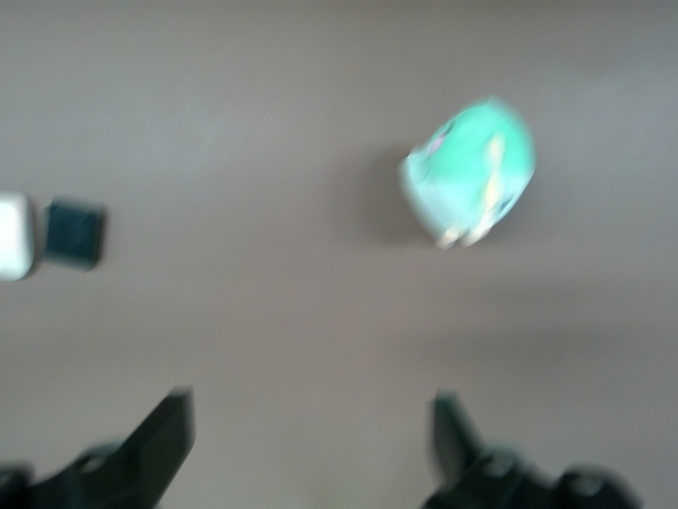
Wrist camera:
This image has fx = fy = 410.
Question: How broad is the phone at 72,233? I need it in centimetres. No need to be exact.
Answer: 8

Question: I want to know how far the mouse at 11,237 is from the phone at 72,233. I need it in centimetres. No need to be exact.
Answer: 9

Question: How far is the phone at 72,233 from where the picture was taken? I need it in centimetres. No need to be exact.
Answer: 58

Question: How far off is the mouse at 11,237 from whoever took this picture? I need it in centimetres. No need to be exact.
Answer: 58

